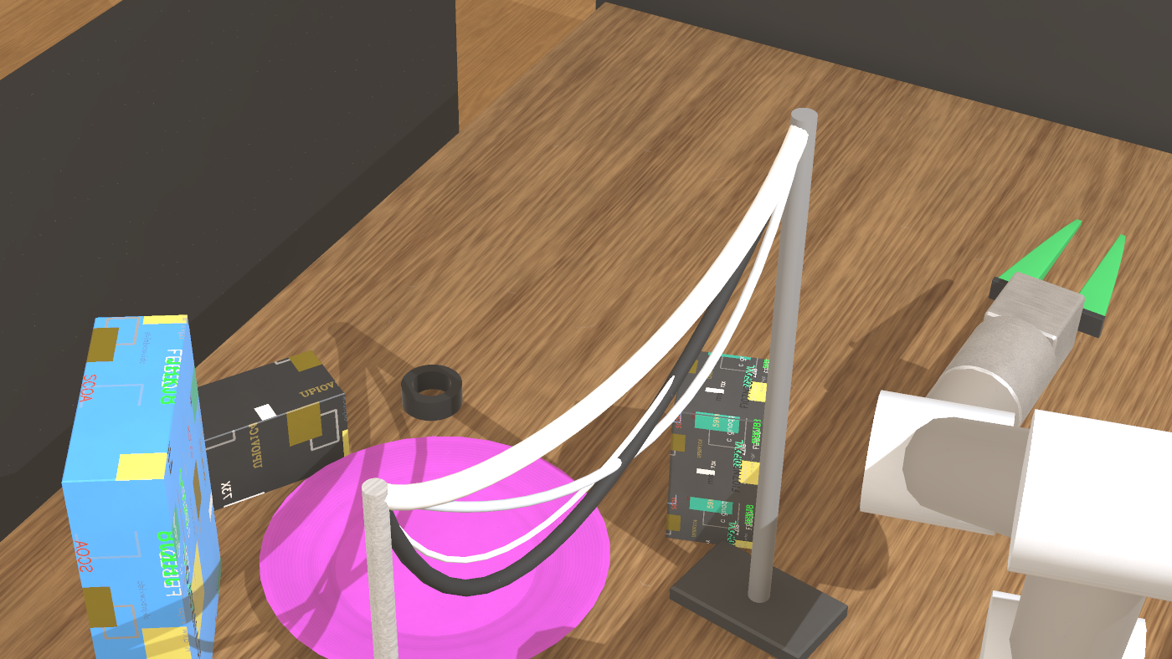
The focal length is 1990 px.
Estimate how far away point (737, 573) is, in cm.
146.9
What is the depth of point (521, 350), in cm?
170.0
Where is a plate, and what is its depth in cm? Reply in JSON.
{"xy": [429, 620], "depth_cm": 144.1}
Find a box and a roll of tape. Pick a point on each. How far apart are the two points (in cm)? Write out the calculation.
Box: at (271, 427), depth ≈ 151.8 cm
Roll of tape: at (431, 403), depth ≈ 161.3 cm
Difference across the image ≈ 11.6 cm
Depth difference = 161.3 - 151.8 = 9.5 cm
Straight-line distance = sqrt(difference across the image^2 + depth difference^2) = sqrt(11.6^2 + 9.5^2) = 15.0 cm
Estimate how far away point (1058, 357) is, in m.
1.47
